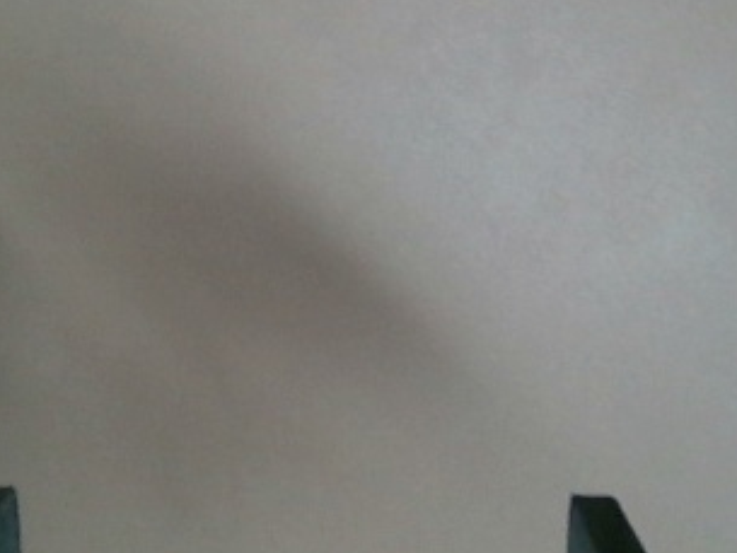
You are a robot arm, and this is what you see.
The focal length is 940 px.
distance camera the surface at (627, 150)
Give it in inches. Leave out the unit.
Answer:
16.1
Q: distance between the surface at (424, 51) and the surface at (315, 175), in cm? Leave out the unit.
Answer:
7.3
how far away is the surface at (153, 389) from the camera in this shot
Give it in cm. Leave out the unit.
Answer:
43.4
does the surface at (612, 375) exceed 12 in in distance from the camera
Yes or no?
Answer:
yes
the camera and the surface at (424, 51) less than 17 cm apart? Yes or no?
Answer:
no
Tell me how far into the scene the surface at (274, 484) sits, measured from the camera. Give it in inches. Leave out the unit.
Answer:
17.3
